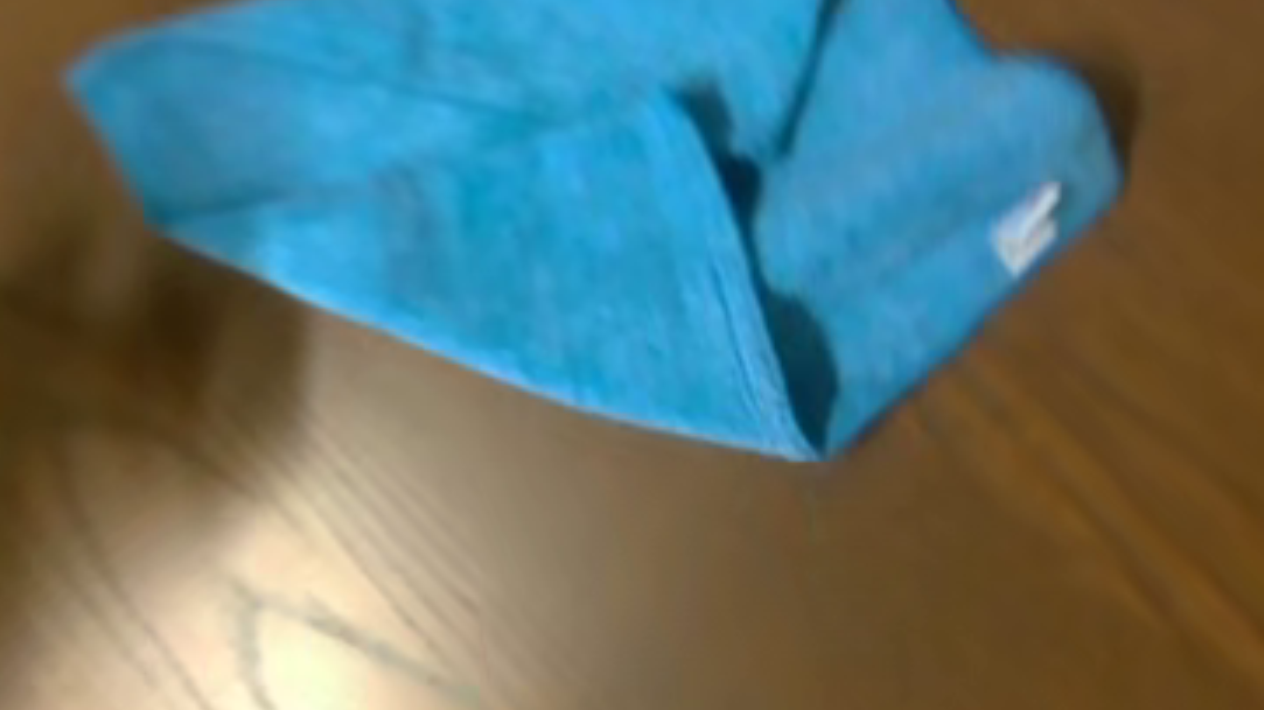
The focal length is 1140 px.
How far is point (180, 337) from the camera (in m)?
0.460
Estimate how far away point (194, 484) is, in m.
0.457
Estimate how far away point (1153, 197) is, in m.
0.386
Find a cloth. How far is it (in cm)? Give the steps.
Pixel: (635, 145)
Opposite edges: (269, 280), (1093, 101)
Size in pixels = sqrt((1093 - 269)^2 + (280 - 101)^2) = 843 px
Actual size: about 30.0 cm
Depth = focal length * actual size / size in pixels = 1140 * 30.0 / 843 = 40.6 cm
